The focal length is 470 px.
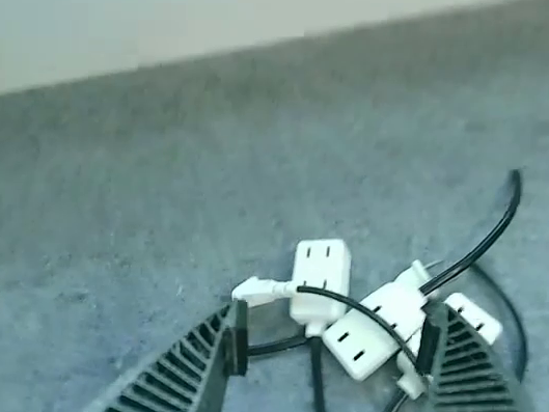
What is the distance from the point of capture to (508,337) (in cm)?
23.7

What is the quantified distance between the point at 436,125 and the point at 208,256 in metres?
0.173

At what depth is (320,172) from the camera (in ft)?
1.010

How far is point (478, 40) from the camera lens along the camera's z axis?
351mm

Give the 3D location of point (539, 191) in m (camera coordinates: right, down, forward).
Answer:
(0.154, -0.008, 0.272)

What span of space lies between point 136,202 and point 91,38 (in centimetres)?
18.1

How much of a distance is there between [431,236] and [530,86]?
0.441 feet

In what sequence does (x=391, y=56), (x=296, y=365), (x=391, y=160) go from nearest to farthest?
(x=296, y=365), (x=391, y=160), (x=391, y=56)

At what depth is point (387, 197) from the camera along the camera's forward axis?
0.288m

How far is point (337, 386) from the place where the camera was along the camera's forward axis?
0.782ft

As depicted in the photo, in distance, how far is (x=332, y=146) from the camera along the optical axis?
321 millimetres

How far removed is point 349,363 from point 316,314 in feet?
0.103

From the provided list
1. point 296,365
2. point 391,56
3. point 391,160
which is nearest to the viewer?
point 296,365

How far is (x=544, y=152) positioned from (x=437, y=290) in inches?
4.50

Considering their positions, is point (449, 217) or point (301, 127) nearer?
point (449, 217)

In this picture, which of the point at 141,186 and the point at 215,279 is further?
the point at 141,186

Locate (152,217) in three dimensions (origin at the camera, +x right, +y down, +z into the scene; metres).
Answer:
(-0.082, 0.008, 0.313)

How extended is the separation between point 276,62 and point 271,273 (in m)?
0.186

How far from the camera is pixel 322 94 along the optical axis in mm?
351

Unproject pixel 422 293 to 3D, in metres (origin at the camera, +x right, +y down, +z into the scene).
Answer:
(0.078, 0.046, 0.244)

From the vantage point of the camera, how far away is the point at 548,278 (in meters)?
0.246

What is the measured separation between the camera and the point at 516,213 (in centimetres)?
26.7

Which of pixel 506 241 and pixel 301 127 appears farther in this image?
pixel 301 127
